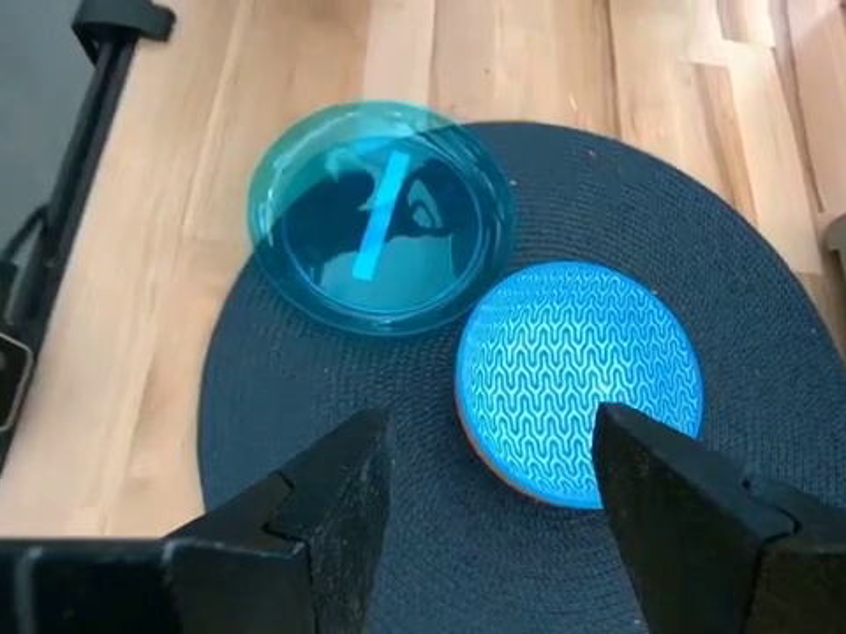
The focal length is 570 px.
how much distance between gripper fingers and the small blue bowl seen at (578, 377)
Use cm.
I'd put it at 16.8 centimetres.

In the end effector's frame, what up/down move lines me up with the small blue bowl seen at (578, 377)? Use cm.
Shift 6.4 centimetres down.

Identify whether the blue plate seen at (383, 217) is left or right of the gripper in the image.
Looks like left.

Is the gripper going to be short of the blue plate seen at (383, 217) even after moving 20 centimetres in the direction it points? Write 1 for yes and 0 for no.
1

